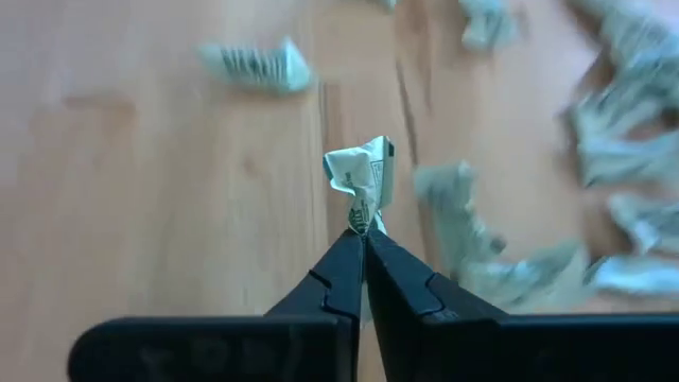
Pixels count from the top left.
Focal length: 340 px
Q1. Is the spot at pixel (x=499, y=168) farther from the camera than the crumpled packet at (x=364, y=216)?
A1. yes

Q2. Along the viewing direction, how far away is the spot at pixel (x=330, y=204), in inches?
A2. 6.2

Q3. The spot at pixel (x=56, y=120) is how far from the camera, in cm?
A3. 15.8

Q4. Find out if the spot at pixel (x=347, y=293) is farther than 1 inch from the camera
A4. yes

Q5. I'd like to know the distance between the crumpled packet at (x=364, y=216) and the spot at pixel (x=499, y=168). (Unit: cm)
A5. 10.1

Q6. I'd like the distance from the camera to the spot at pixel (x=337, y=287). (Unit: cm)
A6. 6.9

